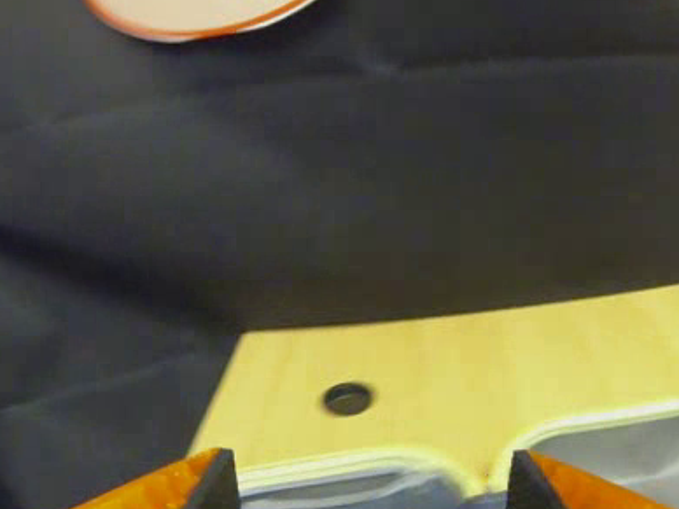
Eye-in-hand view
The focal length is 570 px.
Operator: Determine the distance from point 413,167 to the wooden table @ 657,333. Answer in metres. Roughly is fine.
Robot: Looks like 0.33 m.
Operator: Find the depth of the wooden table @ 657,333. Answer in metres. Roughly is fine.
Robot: Maybe 0.52 m.
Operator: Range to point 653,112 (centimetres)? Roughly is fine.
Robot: 46 cm, roughly.
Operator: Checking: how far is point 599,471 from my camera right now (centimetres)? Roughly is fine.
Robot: 36 cm from the camera.
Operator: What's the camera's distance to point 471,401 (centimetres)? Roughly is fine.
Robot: Somewhere near 49 cm.
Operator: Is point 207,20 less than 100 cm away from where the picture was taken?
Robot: Yes
